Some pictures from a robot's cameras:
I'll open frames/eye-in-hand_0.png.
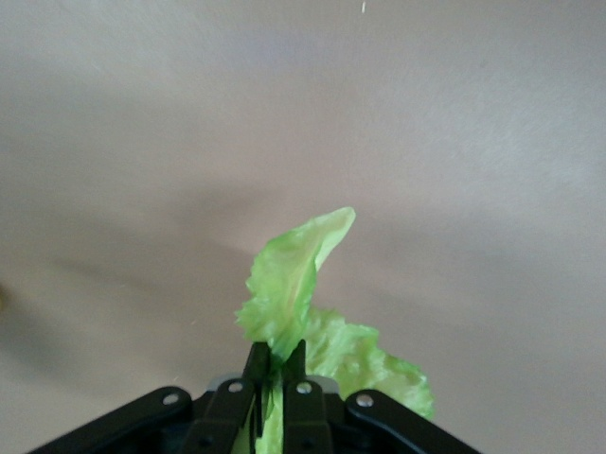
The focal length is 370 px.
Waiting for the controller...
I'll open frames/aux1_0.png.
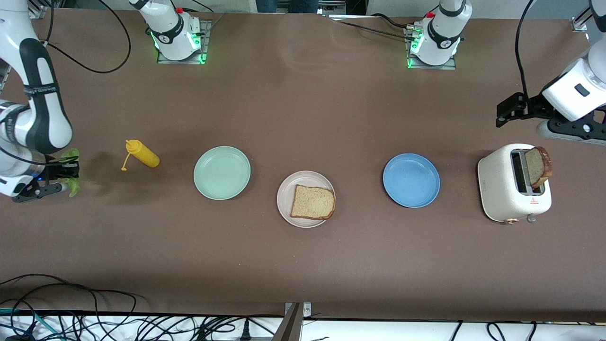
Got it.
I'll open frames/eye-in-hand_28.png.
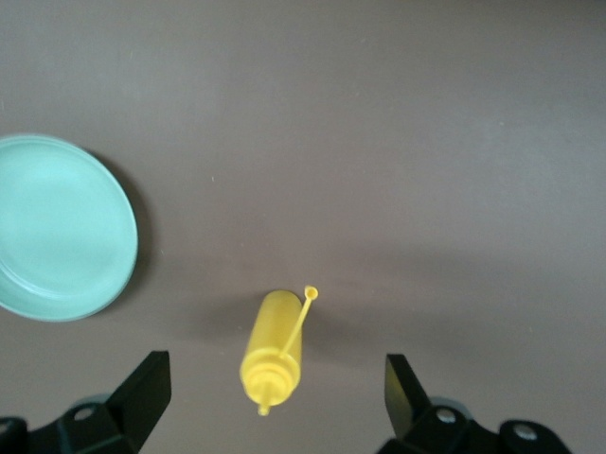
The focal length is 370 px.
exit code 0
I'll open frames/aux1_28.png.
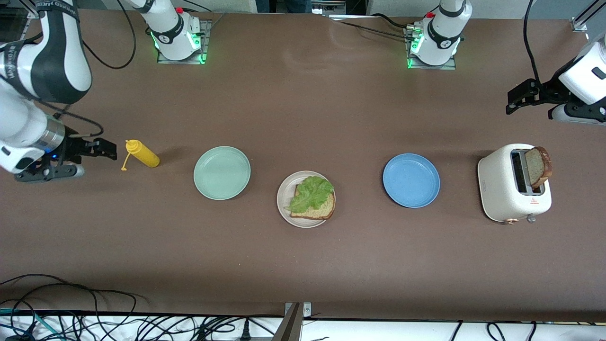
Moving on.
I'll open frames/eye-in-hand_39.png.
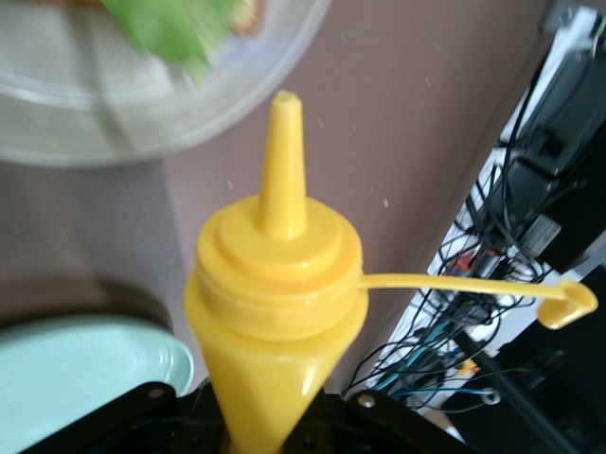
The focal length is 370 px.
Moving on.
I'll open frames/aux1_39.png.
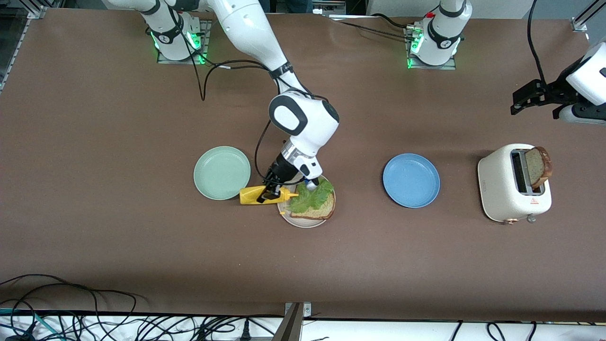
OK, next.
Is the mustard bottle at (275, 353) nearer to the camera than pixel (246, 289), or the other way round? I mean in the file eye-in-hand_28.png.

the mustard bottle at (275, 353)

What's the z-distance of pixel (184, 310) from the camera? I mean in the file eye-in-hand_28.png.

428 mm

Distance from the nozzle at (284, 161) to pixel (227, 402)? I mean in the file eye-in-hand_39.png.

69 mm

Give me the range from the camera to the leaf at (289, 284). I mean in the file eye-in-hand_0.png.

168 mm

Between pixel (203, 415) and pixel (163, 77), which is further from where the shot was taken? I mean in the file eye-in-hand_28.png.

pixel (203, 415)

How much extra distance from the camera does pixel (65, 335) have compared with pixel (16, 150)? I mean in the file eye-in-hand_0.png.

39 mm

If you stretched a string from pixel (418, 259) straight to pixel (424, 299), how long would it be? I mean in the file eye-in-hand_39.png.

131 mm

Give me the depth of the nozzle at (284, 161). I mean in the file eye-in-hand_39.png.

82 mm

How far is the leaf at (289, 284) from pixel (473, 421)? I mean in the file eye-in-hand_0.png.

227 mm

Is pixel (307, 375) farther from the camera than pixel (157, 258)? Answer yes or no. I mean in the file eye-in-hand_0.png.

no

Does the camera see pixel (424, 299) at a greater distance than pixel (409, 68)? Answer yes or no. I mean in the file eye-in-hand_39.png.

yes

